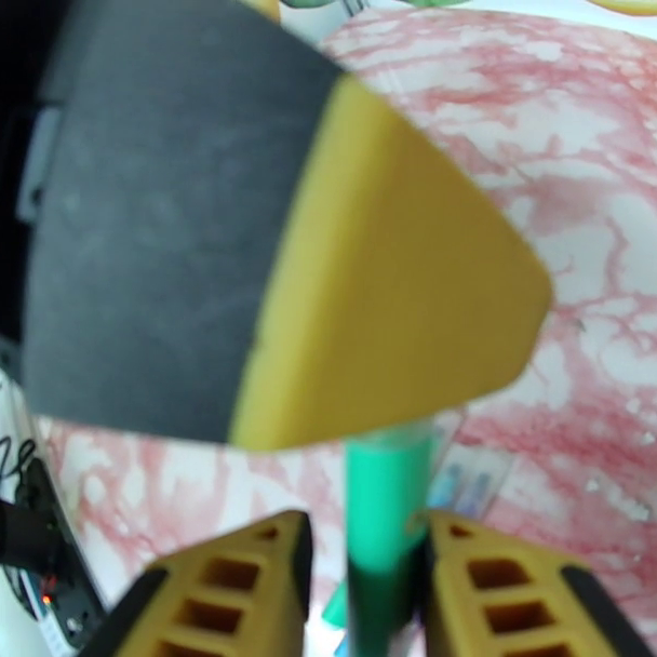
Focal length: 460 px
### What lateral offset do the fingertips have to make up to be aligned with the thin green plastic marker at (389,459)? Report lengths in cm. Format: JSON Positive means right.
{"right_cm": 0.1}

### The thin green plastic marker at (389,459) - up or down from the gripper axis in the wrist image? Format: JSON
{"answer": "up"}

